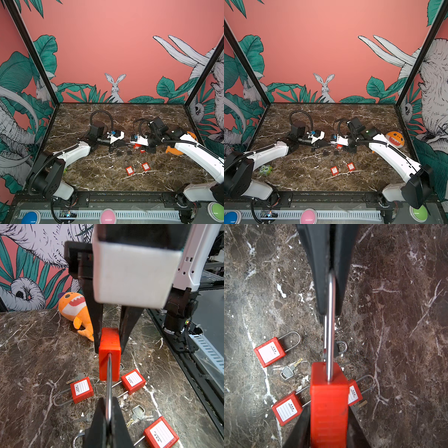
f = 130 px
**Question:** Tell me the gap between the fingertips and the silver key at (286, 373). I need it in cm. Tell me briefly.
**Answer:** 18.1 cm.

